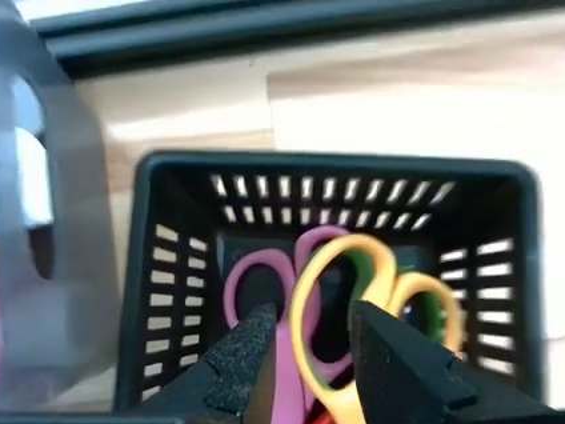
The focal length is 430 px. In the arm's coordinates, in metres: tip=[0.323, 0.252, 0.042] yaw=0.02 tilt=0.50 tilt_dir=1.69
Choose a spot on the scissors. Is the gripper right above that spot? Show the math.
Scissors: at (387, 288)
Spot straight below the gripper: (311, 317)
Error right in the image ~ 0.023 m
Error up in the image ~ 0.009 m
Image right, in the arm's axes = (cos(yaw), sin(yaw)) = (cos(0.02), sin(0.02)) = (1.000, 0.020)
Image up, in the arm's axes = (-sin(yaw), cos(yaw)) = (-0.020, 1.000)
Move = error right * image right + error up * image up = 0.023 * (1.000, 0.020) + 0.009 * (-0.020, 1.000) = (0.023, 0.009) m
Goal = tip + move = (0.323, 0.252) + (0.023, 0.009) = (0.346, 0.261) m
Distance to move = sqrt(0.023**2 + 0.009**2) = 0.025 m
Lined up (within 0.02 m)? 0.025 >= 0.02, so no
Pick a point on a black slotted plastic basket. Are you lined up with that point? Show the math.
Black slotted plastic basket: at (227, 204)
Spot straight below the gripper: (311, 317)
Error right in the image ~ -0.028 m
Error up in the image ~ 0.038 m
Image right, in the arm's axes = (cos(yaw), sin(yaw)) = (cos(0.02), sin(0.02)) = (1.000, 0.020)
Image up, in the arm's axes = (-sin(yaw), cos(yaw)) = (-0.020, 1.000)
Move = error right * image right + error up * image up = -0.028 * (1.000, 0.020) + 0.038 * (-0.020, 1.000) = (-0.029, 0.037) m
Goal = tip + move = (0.323, 0.252) + (-0.029, 0.037) = (0.294, 0.289) m
Distance to move = sqrt((-0.029)**2 + 0.037**2) = 0.047 m
Lined up (within 0.02 m)? 0.047 >= 0.02, so no
